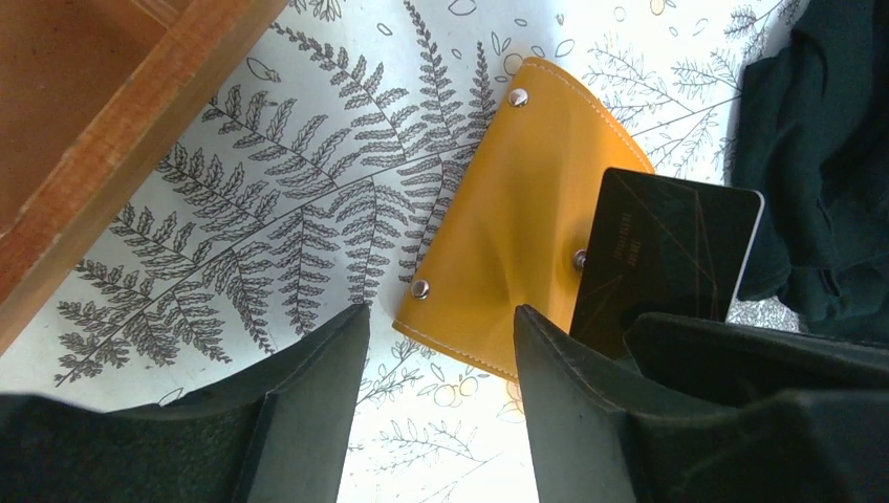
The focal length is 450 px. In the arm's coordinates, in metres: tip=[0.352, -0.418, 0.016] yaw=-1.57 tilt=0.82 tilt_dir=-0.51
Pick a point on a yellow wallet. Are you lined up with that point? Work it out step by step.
Yellow wallet: at (514, 231)
Spot straight below the gripper: (440, 312)
Gap right in the picture ≈ 0.026 m
Gap up in the picture ≈ 0.026 m
Picture right, in the arm's axes = (cos(yaw), sin(yaw)) = (cos(-1.57), sin(-1.57)) = (0.001, -1.000)
Picture up, in the arm's axes = (-sin(yaw), cos(yaw)) = (1.000, 0.001)
Move = gap right * picture right + gap up * picture up = 0.026 * (0.001, -1.000) + 0.026 * (1.000, 0.001) = (0.026, -0.026) m
Target = tip + move = (0.352, -0.418) + (0.026, -0.026) = (0.378, -0.444) m
Distance to move = sqrt(0.026^2 + (-0.026)^2) = 0.037 m
Lined up (within 0.02 m)? 0.037 >= 0.02, so no
